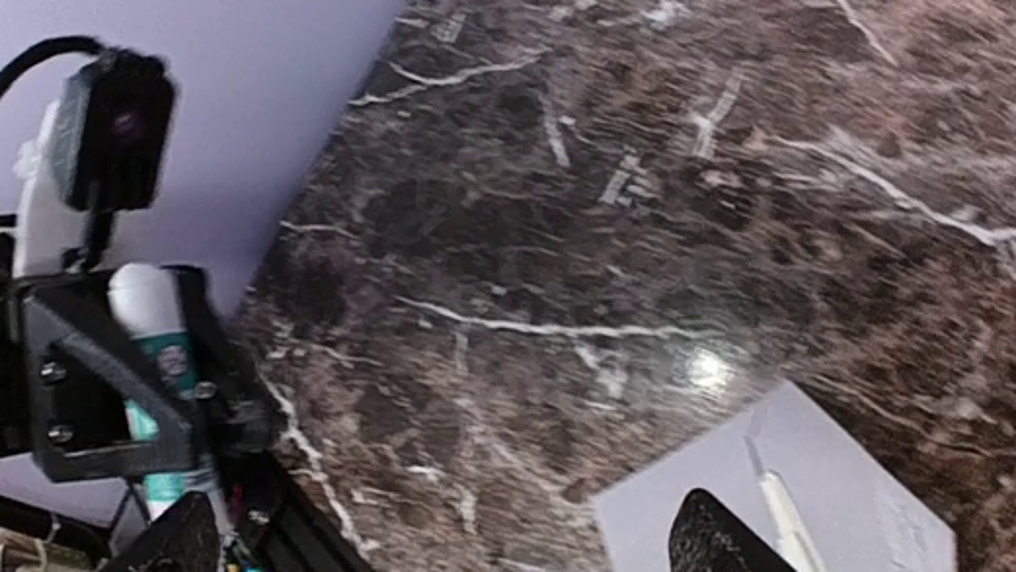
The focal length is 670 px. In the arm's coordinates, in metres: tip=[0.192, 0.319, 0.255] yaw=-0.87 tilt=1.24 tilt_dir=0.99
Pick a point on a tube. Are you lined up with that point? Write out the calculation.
Tube: at (149, 342)
Where the gripper would land if lowered straight down: (805, 569)
Offset right in the image ≈ -0.116 m
Offset up in the image ≈ 0.067 m
Image right, in the arm's axes = (cos(yaw), sin(yaw)) = (cos(-0.87), sin(-0.87)) = (0.645, -0.764)
Image up, in the arm's axes = (-sin(yaw), cos(yaw)) = (0.764, 0.645)
Move = offset right × image right + offset up × image up = -0.116 × (0.645, -0.764) + 0.067 × (0.764, 0.645) = (-0.024, 0.132) m
Goal = tip + move = (0.192, 0.319) + (-0.024, 0.132) = (0.168, 0.451) m
Length of the move = √((-0.024)² + 0.132²) = 0.134 m
Lined up (within 0.02 m)? 0.134 ≥ 0.02, so no
